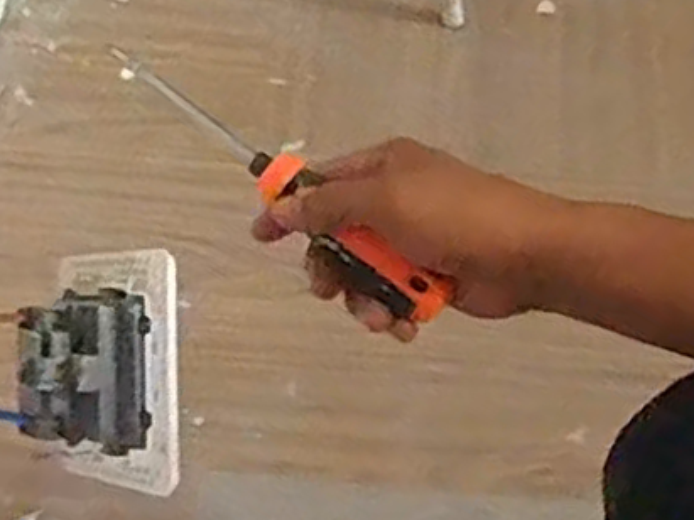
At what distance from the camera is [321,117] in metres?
0.990

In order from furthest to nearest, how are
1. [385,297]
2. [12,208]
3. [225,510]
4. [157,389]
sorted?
[12,208]
[225,510]
[385,297]
[157,389]

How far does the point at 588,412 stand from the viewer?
817 millimetres

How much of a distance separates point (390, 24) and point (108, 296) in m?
0.729

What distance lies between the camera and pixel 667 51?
102.6cm

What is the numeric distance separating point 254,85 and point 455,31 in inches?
8.03

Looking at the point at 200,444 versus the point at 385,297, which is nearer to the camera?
the point at 385,297

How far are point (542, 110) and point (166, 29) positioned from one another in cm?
37.1

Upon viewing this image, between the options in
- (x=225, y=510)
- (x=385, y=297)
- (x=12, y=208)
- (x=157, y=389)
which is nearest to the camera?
(x=157, y=389)

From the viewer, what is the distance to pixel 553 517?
788 mm

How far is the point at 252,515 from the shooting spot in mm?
798

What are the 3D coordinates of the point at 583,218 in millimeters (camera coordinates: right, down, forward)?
(103, -18, 461)

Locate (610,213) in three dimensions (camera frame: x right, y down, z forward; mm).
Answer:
(115, -20, 461)

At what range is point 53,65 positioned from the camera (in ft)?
3.331

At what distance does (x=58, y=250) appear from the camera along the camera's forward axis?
920 millimetres

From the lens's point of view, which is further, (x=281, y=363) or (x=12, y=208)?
(x=12, y=208)

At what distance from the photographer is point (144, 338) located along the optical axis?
357mm

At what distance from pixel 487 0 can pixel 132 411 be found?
2.593ft

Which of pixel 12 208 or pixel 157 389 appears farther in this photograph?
pixel 12 208

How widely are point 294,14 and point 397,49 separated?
4.30 inches

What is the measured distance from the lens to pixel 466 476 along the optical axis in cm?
80.9

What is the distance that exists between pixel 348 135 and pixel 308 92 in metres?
0.064

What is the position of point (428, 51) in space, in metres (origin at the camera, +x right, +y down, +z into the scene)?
(0.079, -0.202, 1.025)
